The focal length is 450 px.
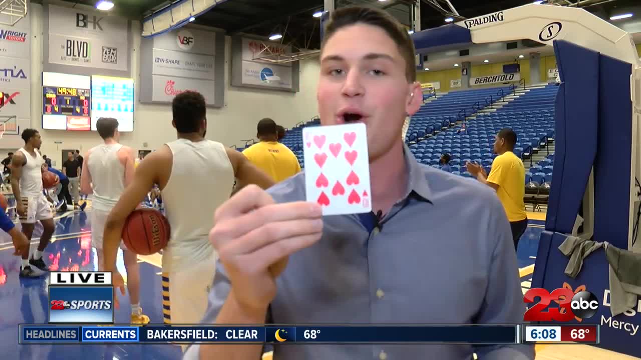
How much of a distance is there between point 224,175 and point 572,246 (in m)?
2.68

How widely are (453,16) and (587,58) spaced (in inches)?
403

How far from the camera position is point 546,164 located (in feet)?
35.7

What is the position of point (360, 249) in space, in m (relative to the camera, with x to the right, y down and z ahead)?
(0.10, 0.17, 1.08)

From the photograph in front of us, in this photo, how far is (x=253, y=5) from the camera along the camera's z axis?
16641 mm

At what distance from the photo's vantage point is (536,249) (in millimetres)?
6691

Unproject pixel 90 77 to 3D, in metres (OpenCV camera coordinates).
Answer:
(-8.04, -3.58, 15.71)

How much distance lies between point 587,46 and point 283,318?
12.2ft

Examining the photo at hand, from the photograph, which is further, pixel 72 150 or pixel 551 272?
pixel 72 150

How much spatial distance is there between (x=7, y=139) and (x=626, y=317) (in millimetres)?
16392

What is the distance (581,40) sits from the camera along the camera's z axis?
3.63 m

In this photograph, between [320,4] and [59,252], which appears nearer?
[59,252]

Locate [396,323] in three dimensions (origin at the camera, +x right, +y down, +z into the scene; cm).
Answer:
(18, 33, 104)

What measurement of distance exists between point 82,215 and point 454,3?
14.5 meters

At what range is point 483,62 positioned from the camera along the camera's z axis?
2406 cm

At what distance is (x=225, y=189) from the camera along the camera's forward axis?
269 cm

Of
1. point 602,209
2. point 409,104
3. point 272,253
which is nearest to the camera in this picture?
point 272,253

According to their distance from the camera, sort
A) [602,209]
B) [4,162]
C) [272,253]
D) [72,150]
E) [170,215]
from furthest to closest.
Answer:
[72,150], [4,162], [602,209], [170,215], [272,253]

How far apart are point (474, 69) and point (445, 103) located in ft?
16.9

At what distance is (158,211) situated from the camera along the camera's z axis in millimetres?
2697

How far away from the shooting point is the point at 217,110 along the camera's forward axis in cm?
1920

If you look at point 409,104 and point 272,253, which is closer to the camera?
point 272,253

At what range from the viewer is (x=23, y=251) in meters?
3.05
